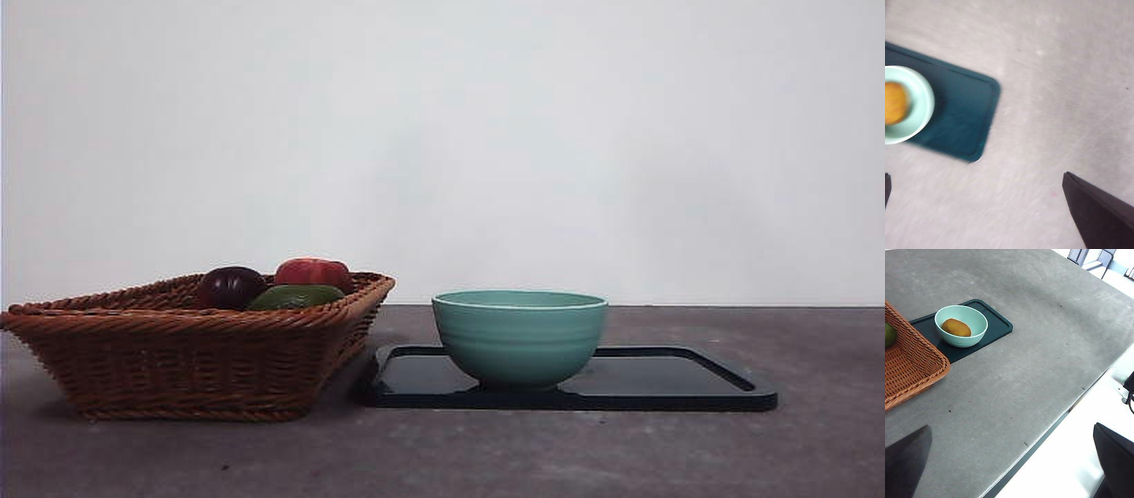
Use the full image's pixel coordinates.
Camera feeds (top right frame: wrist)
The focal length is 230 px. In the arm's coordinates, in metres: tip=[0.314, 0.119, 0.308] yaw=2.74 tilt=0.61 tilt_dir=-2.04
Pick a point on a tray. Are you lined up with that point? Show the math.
Tray: at (962, 114)
Where the gripper would land if lowered vertically: (967, 180)
Error right in the image ≈ -0.012 m
Error up in the image ≈ 0.112 m
Image right, in the arm's axes = (cos(yaw), sin(yaw)) = (cos(2.74), sin(2.74)) = (-0.920, 0.391)
Image up, in the arm's axes = (-sin(yaw), cos(yaw)) = (-0.391, -0.920)
Move = error right × image right + error up × image up = -0.012 × (-0.920, 0.391) + 0.112 × (-0.391, -0.920) = (-0.033, -0.108) m
New position = tip + move = (0.314, 0.119) + (-0.033, -0.108) = (0.281, 0.011) m
Length of the move = √((-0.033)² + (-0.108)²) = 0.113 m
Lined up (within 0.02 m)? 0.113 ≥ 0.02, so no
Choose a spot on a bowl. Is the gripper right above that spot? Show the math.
Bowl: at (919, 109)
Where the gripper would land if lowered vertically: (967, 180)
Error right in the image ≈ -0.081 m
Error up in the image ≈ 0.111 m
Image right, in the arm's axes = (cos(yaw), sin(yaw)) = (cos(2.74), sin(2.74)) = (-0.920, 0.391)
Image up, in the arm's axes = (-sin(yaw), cos(yaw)) = (-0.391, -0.920)
Move = error right × image right + error up × image up = -0.081 × (-0.920, 0.391) + 0.111 × (-0.391, -0.920) = (0.031, -0.134) m
New position = tip + move = (0.314, 0.119) + (0.031, -0.134) = (0.345, -0.015) m
Length of the move = √(0.031² + (-0.134)²) = 0.138 m
Lined up (within 0.02 m)? 0.138 ≥ 0.02, so no
